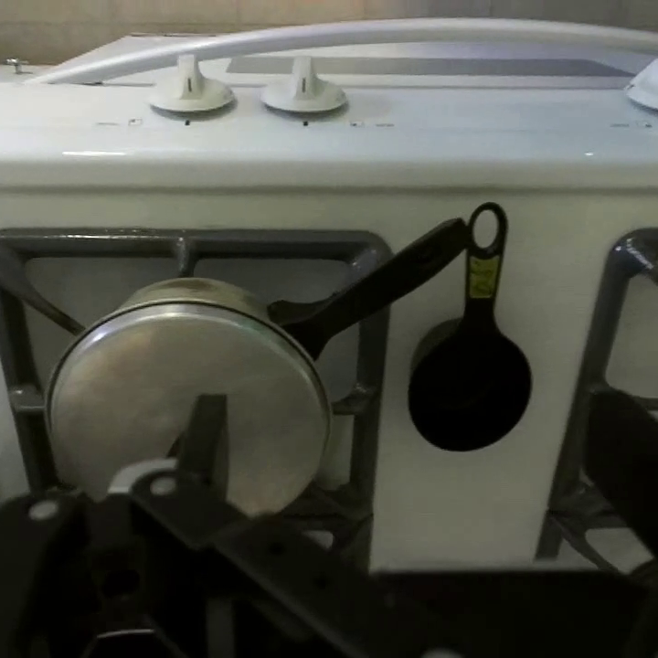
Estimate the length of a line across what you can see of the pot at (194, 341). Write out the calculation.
Actual size ≈ 12.2 cm
Edge pixels: (249, 292), (293, 499)
Size in pixels = √((293 - 249)² + (499 - 292)²) = 212 px
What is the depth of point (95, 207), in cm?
40.5
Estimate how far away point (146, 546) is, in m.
0.112
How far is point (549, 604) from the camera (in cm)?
9.0
